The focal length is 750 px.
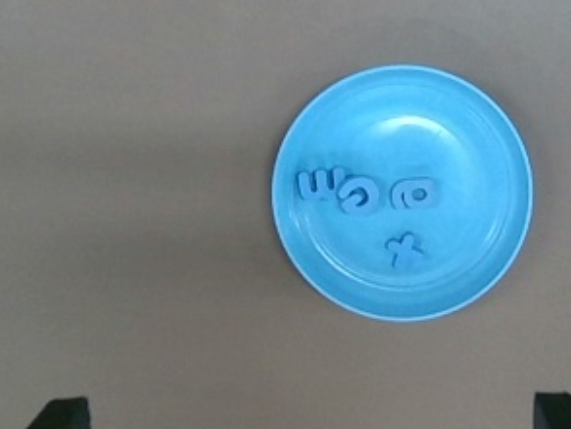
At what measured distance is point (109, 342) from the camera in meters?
0.654

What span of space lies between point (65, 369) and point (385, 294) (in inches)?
10.96

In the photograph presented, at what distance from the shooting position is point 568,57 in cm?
55.0

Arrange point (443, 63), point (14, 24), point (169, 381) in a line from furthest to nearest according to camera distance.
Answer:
1. point (169, 381)
2. point (14, 24)
3. point (443, 63)

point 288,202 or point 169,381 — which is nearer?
point 288,202

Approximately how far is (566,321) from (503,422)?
0.099 meters

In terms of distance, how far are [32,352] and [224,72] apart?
0.287 metres

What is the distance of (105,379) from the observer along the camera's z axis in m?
0.661

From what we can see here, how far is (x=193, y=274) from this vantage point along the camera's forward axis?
63.1 centimetres

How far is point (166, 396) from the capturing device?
0.657 metres

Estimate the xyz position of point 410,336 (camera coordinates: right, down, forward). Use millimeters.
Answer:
(102, 98, 616)

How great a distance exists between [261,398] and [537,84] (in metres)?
0.340

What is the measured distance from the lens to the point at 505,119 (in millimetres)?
543

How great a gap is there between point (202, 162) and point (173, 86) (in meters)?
0.064

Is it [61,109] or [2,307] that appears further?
[2,307]

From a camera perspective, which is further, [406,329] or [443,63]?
[406,329]

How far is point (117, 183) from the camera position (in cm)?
62.4

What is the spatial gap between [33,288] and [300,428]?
0.817ft

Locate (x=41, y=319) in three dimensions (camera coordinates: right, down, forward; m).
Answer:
(-0.201, 0.085, 0.658)

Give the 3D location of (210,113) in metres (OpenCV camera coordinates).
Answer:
(-0.059, -0.081, 0.601)

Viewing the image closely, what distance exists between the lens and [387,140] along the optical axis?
58.1 cm

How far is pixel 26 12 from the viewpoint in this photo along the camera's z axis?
60.4 centimetres

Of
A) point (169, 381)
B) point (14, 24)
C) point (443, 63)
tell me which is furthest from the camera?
point (169, 381)
